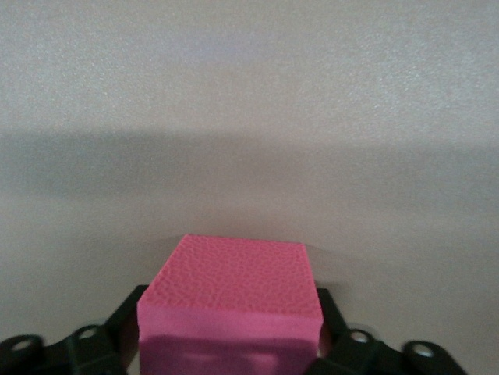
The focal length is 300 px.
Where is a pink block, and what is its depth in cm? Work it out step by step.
Location: (231, 306)
Edges: (138, 304), (319, 304)
Span in the image = 319 - 138 = 181 px
Physical span ~ 6.3 cm
Distance from the camera = focal length * physical span / span in the image = 300 * 6.3 / 181 = 10.4 cm
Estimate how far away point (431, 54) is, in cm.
12.8
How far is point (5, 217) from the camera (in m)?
0.155
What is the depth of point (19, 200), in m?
0.152
